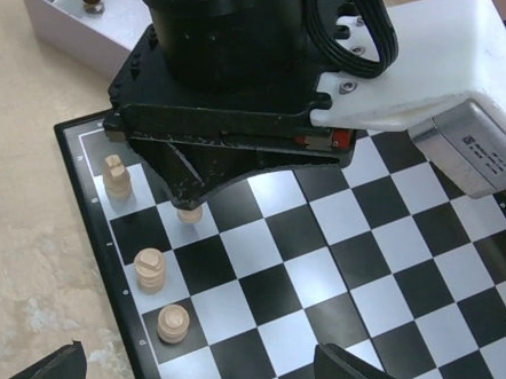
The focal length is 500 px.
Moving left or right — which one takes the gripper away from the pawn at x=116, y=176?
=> right
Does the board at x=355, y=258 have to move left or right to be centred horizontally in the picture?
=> left
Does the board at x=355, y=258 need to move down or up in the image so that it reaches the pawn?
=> up
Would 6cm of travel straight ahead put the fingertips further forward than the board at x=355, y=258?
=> nope
